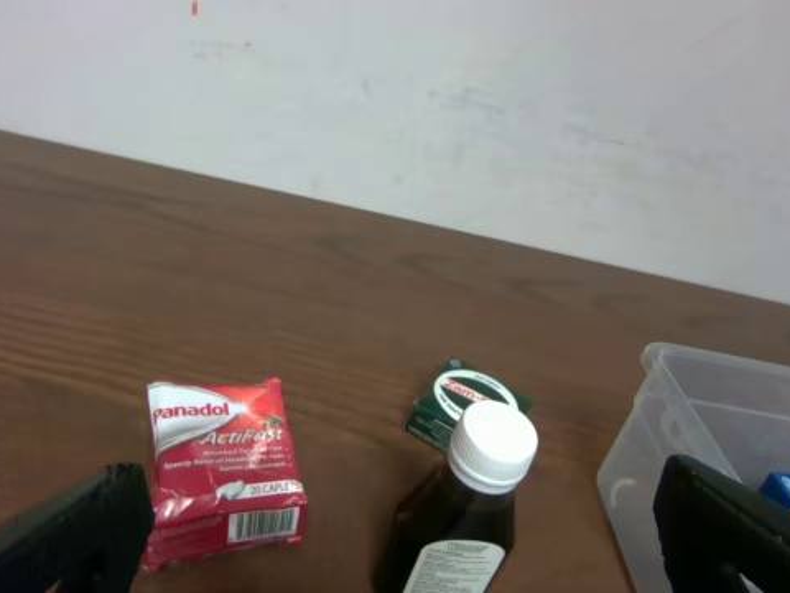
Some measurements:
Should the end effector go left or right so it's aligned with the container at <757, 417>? right
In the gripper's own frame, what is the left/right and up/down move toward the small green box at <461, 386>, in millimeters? 46 mm to the right, 132 mm down
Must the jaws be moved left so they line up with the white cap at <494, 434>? no
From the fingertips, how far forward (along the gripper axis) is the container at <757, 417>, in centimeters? roughly 18.0 cm
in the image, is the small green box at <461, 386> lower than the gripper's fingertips no
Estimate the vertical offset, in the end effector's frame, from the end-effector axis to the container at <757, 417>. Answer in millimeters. 129 mm down
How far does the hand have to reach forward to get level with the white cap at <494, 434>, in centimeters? roughly 8.3 cm
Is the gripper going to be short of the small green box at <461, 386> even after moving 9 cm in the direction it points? yes
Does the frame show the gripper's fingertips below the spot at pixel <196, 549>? no
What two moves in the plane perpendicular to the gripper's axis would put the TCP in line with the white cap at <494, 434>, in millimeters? 38 mm to the right, 58 mm down
